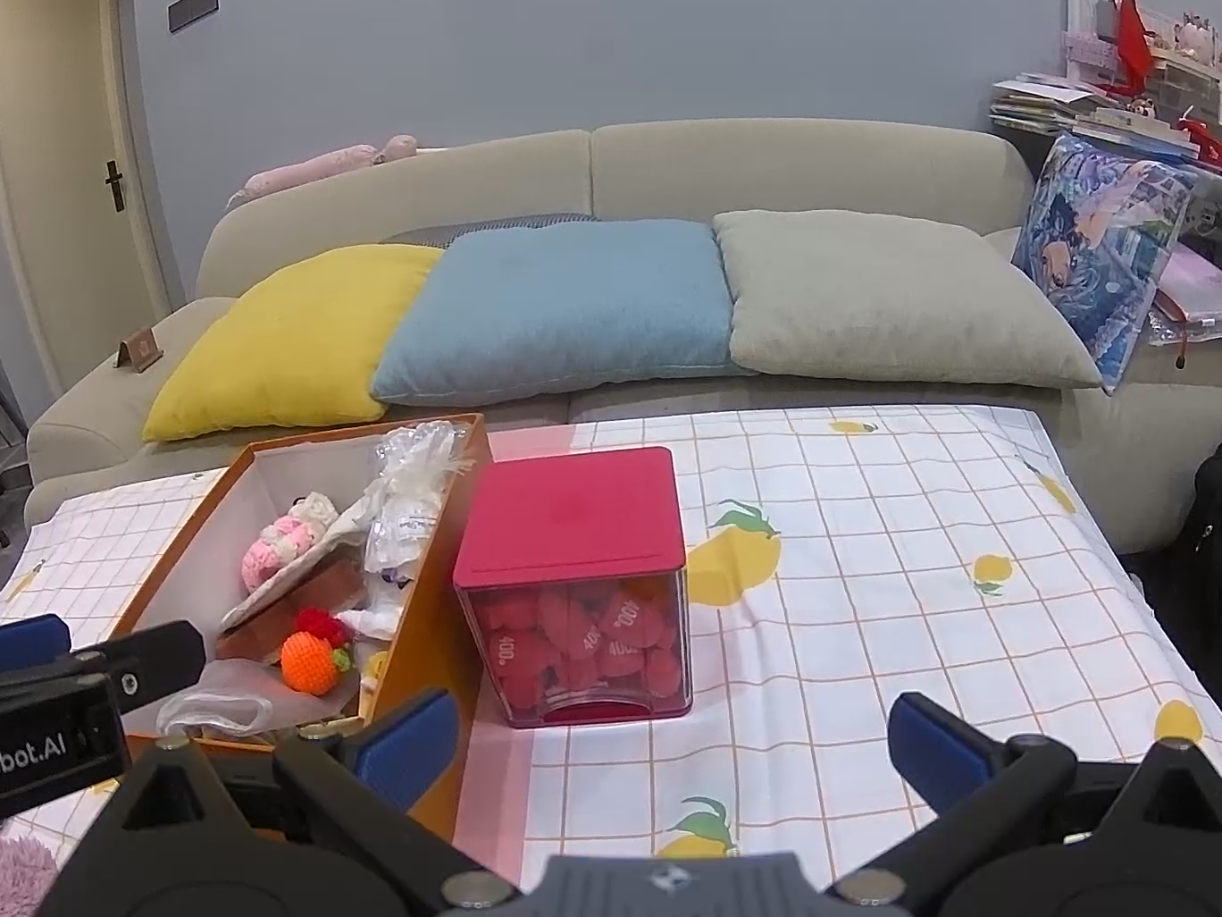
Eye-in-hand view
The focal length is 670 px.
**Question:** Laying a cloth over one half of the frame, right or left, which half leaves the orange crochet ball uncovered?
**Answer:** Right.

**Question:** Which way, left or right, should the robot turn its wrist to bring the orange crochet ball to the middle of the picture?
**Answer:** Left.

